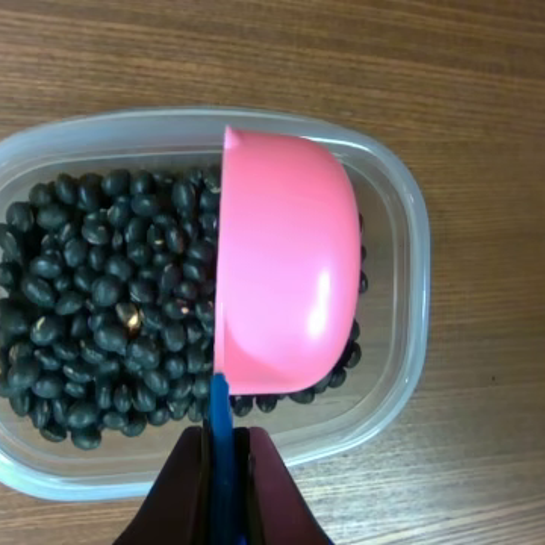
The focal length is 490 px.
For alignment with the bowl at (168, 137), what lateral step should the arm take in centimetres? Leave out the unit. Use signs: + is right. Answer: -1.7
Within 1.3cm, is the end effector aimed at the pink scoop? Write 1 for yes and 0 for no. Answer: 0
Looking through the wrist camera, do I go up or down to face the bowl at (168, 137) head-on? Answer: up
